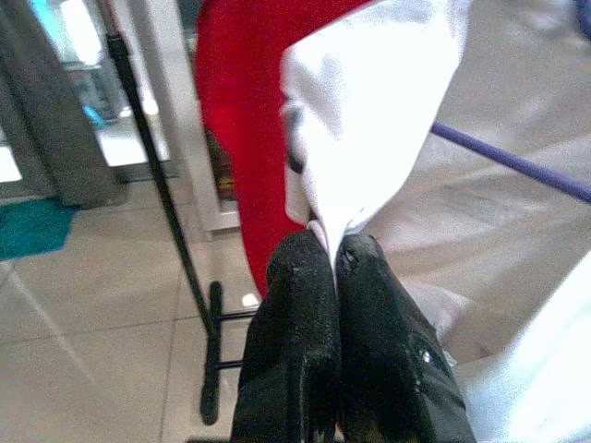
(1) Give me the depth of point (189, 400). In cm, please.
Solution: 86.1 cm.
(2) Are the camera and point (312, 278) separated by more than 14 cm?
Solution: No.
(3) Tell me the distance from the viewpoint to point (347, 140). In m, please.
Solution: 0.101 m.
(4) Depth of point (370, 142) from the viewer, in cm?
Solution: 10.2 cm.
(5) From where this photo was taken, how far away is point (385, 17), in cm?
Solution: 10.5 cm.
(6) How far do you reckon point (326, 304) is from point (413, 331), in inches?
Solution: 0.6 in.
